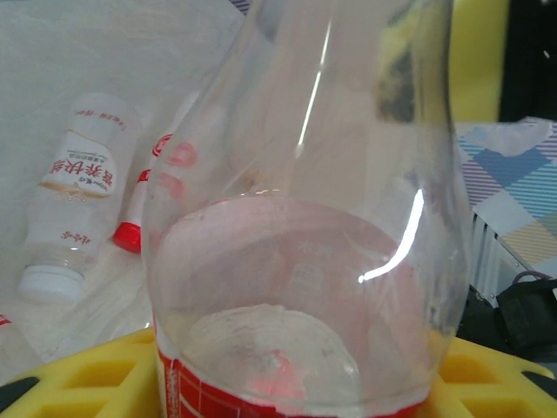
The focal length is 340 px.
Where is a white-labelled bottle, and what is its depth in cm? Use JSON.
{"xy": [74, 206], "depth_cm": 26.6}
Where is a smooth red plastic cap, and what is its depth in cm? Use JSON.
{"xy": [126, 237], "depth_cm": 31.4}
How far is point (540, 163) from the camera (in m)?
0.612
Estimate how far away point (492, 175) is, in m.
0.664
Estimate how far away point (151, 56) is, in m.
0.489
